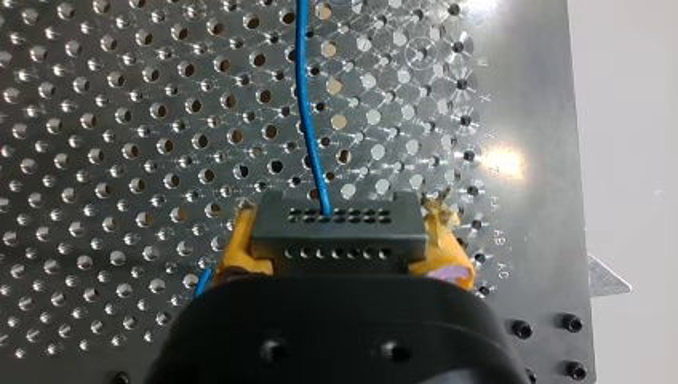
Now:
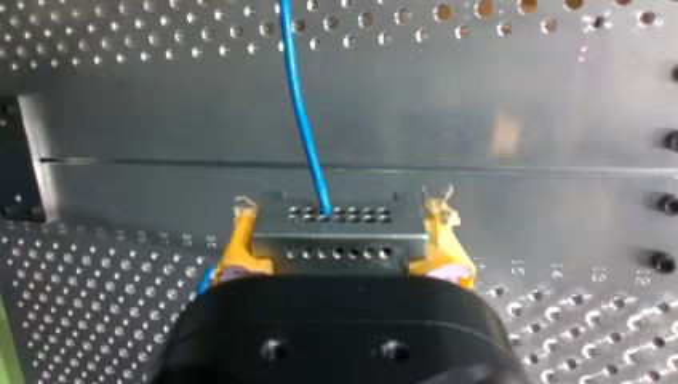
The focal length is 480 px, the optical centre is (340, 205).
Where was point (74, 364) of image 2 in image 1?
out of view
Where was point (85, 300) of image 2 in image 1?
out of view
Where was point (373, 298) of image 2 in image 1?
on the gripper
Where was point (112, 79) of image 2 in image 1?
out of view
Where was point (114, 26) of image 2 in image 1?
out of view
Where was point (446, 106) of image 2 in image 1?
out of view
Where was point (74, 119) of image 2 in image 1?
out of view
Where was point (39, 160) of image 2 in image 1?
out of view
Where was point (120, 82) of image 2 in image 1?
out of view
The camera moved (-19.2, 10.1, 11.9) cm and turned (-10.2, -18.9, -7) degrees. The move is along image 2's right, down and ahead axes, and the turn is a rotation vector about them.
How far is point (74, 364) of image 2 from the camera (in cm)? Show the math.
Same point in image 1: out of view, so can't triangulate
Estimated depth ≈ 43.5 cm
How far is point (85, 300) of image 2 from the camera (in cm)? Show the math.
Same point in image 1: out of view, so can't triangulate
Estimated depth ≈ 40.8 cm
